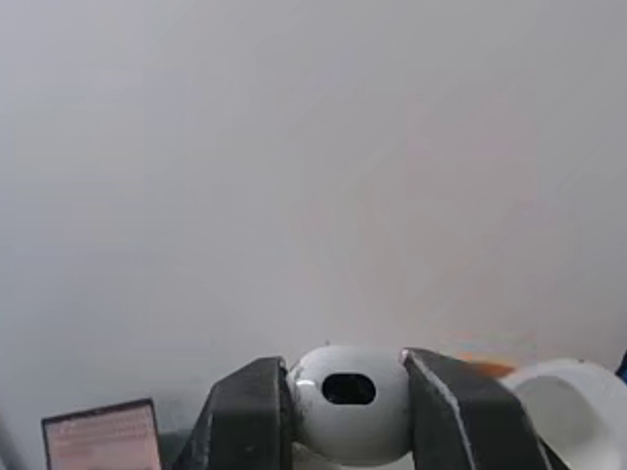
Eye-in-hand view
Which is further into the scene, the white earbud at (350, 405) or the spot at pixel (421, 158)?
The spot at pixel (421, 158).
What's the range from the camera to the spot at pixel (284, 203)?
32.9 in.
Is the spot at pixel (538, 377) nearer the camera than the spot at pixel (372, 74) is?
Yes.
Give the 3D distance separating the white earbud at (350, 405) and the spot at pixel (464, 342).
26.7 in.
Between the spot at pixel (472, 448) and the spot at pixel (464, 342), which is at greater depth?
The spot at pixel (464, 342).
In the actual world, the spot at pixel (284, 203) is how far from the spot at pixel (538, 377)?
28.3 in.
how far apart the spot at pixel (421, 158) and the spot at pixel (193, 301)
14.4 in.
